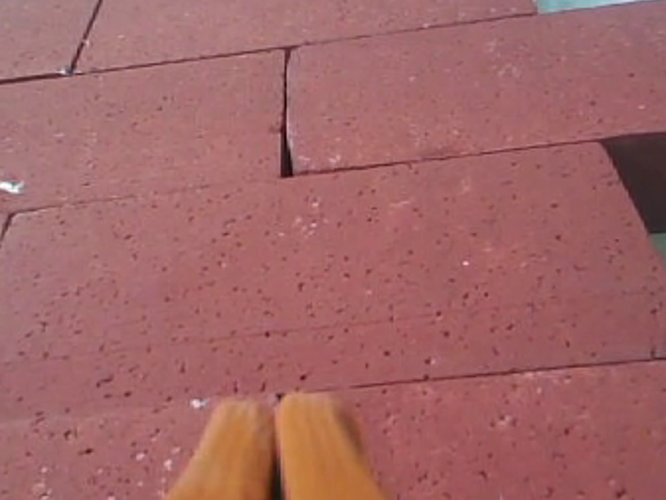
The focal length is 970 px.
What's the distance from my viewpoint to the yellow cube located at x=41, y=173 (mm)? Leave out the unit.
no yellow cube in view

Please report the distance between the lens and the brick field located at x=307, y=275. Report lengths in mm. Leave out the unit.
339

